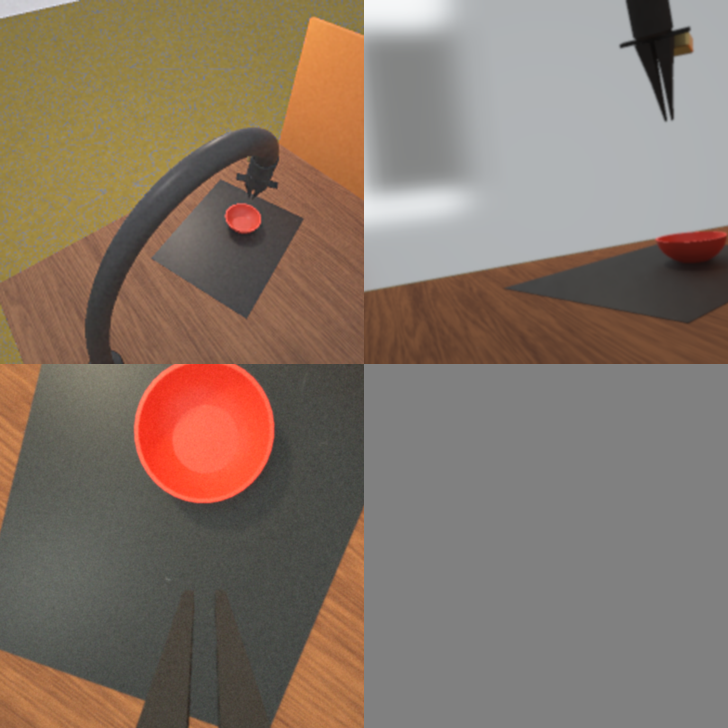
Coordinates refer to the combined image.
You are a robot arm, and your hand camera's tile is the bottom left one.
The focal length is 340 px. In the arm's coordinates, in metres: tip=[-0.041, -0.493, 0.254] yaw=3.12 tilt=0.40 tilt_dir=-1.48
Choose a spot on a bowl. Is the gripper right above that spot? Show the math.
Bowl: at (204, 430)
Where the gripper would land: (215, 530)
Error right in the picture: about -0.013 m
Error up in the picture: about 0.092 m
Picture right, in the arm's axes = (cos(yaw), sin(yaw)) = (cos(3.12), sin(3.12)) = (-1.000, 0.022)
Picture up, in the arm's axes = (-sin(yaw), cos(yaw)) = (-0.022, -1.000)
Move = error right * picture right + error up * picture up = -0.013 * (-1.000, 0.022) + 0.092 * (-0.022, -1.000) = (0.011, -0.092) m
Goal = tip + move = (-0.041, -0.493) + (0.011, -0.092) = (-0.030, -0.585) m
Length of the move = sqrt(0.011^2 + (-0.092)^2) = 0.093 m
Lined up (within 0.02 m)? 0.093 >= 0.02, so no
